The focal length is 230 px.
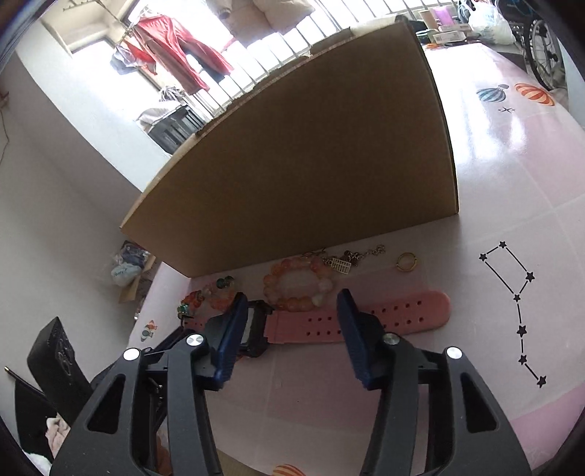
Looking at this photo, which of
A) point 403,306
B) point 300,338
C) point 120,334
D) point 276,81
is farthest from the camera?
point 120,334

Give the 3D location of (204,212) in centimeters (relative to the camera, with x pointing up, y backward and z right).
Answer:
(2.1, -14.6, -5.9)

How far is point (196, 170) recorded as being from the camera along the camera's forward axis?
0.371 feet

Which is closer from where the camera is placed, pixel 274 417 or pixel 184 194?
pixel 274 417

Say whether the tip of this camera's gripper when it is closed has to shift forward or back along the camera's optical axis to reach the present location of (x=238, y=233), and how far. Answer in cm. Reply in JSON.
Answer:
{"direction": "forward", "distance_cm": 3.4}

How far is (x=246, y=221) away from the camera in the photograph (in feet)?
0.487

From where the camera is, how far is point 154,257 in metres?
0.925

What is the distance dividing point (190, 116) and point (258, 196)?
1559 mm

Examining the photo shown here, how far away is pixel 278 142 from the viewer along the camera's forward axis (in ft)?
0.309

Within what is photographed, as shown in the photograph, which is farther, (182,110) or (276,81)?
(182,110)

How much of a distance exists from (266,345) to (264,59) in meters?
2.042

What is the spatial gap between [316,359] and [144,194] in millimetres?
264

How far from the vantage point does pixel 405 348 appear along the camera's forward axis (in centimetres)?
6.9

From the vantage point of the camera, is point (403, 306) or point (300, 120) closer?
point (300, 120)

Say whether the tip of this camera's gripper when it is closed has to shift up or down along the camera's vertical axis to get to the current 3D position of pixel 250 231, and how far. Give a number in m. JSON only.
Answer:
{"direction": "up", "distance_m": 0.045}

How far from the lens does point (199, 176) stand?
11.7 cm

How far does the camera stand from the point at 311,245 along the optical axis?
0.162m

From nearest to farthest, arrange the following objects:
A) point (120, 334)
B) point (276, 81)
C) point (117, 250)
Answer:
point (276, 81)
point (120, 334)
point (117, 250)

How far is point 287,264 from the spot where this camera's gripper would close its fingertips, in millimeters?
45

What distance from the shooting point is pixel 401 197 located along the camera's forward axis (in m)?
0.110

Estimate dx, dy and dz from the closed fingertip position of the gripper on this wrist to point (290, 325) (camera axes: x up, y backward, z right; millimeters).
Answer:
(-17, -9, -1)

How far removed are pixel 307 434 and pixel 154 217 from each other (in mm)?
189

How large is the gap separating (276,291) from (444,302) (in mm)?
116

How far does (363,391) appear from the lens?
9.1 centimetres

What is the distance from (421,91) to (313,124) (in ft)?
0.158

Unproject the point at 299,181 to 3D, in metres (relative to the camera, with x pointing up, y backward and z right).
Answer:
(0.031, -0.113, 0.005)

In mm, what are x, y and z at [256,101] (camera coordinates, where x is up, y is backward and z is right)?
(57, -78, -14)
